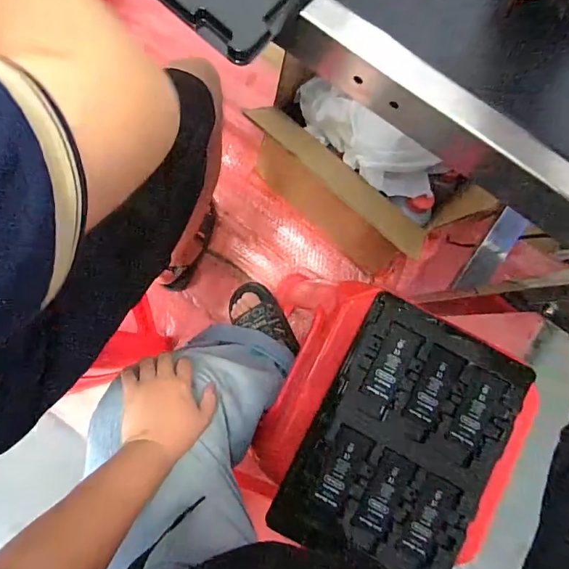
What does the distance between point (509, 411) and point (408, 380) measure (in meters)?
0.128

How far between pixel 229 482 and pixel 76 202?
1.461ft

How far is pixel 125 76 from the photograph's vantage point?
0.215 metres

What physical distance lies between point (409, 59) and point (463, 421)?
44.5 centimetres

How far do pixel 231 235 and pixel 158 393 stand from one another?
0.628m

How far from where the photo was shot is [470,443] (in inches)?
22.16

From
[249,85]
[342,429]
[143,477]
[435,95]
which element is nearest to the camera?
[435,95]

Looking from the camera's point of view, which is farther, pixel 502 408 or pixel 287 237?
pixel 287 237

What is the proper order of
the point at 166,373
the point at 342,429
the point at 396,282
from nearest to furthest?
1. the point at 166,373
2. the point at 342,429
3. the point at 396,282

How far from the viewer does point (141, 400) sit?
45.2 cm

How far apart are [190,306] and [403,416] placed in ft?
2.013

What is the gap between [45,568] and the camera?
11.67 inches

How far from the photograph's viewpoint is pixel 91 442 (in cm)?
47.2

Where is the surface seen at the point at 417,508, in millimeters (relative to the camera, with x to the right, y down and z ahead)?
(165, 281, 547)

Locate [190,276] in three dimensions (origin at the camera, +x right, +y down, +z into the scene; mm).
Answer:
(-240, -21, 1026)

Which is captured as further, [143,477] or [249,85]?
[249,85]

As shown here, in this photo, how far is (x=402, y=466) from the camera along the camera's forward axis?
1.809 feet

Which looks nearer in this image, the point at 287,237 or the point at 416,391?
the point at 416,391

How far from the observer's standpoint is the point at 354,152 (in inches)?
30.39

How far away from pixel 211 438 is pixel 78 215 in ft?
1.308

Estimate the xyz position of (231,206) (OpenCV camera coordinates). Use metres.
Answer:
(-0.140, -0.202, 1.053)

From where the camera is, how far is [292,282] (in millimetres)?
1034

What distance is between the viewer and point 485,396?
0.569 m
